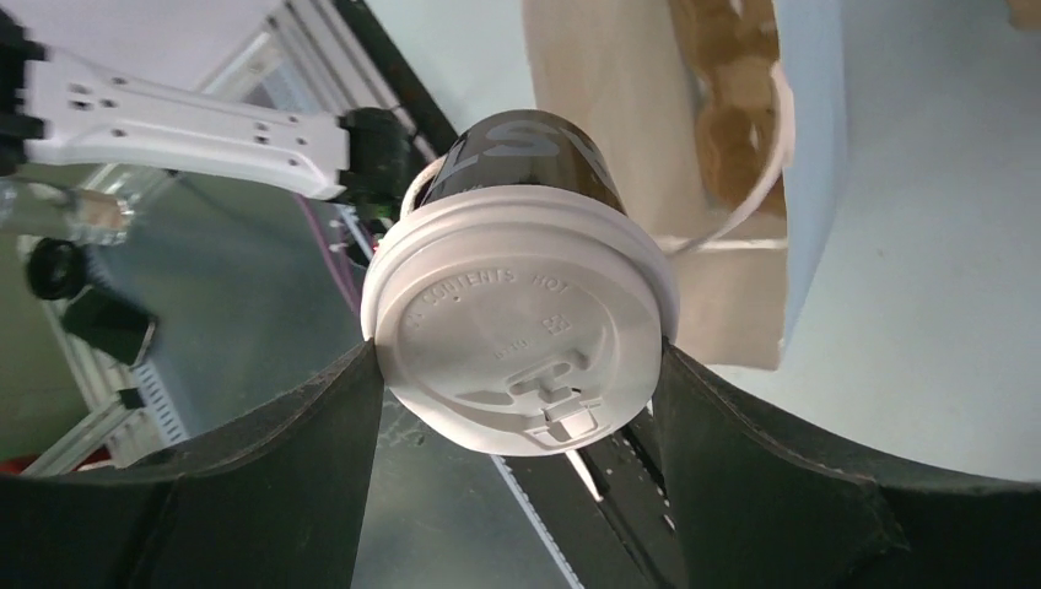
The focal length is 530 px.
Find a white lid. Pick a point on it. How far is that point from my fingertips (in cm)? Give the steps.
Where the fingertips would meet: at (519, 355), depth ≈ 14.9 cm
White lid: at (518, 300), depth ≈ 12.9 cm
Forward = object depth - fingertip depth = 12.9 - 14.9 = -2.0 cm
Right of the fingertips ≈ 0.0 cm
Down from the fingertips ≈ -1.6 cm
Distance = √(forward² + right² + down²) = √((-2.0)² + 0.0² + (-1.6)²) = 2.6 cm
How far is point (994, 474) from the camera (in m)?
0.431
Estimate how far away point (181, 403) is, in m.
0.668
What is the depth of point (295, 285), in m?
0.628
